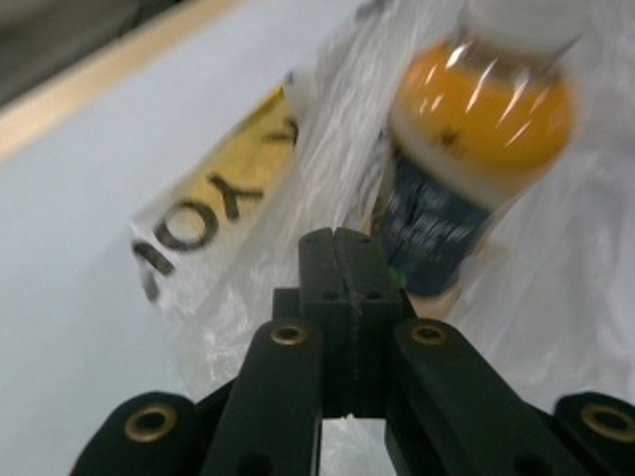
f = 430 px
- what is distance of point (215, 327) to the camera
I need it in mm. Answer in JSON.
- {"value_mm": 220}
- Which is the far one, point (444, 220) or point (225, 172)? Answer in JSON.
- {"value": "point (225, 172)"}
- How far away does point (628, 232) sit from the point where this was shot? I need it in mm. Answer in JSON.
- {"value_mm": 268}
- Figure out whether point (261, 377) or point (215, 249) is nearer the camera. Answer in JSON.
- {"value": "point (261, 377)"}
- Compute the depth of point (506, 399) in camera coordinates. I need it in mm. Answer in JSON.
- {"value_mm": 58}
